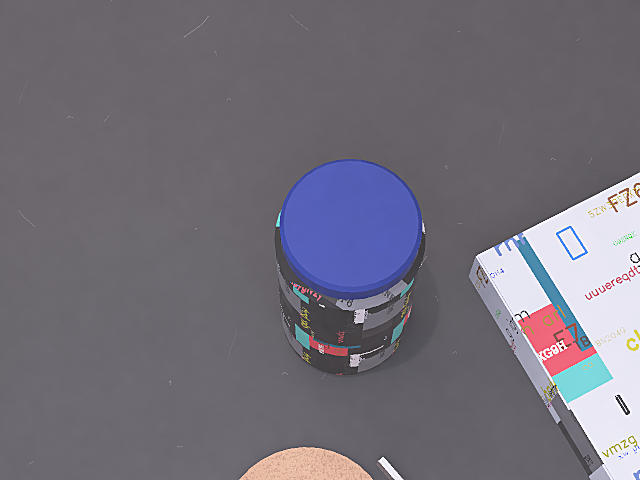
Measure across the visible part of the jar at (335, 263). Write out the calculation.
Physical size ~ 6.8 cm
Edge pixels: (275, 249), (416, 283)
Size in pixels = sqrt((416 - 275)**2 + (283 - 249)**2) = 145 px
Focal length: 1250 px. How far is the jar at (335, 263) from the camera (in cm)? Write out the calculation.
Distance = focal length * physical size / size in pixels = 1250 * 6.8 / 145 = 58.6 cm
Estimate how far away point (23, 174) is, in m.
0.739
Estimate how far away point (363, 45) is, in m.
0.770
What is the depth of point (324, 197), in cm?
57.6
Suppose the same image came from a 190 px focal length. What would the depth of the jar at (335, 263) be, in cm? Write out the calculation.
Distance = focal length * physical size / size in pixels = 190 * 6.8 / 145 = 8.9 cm
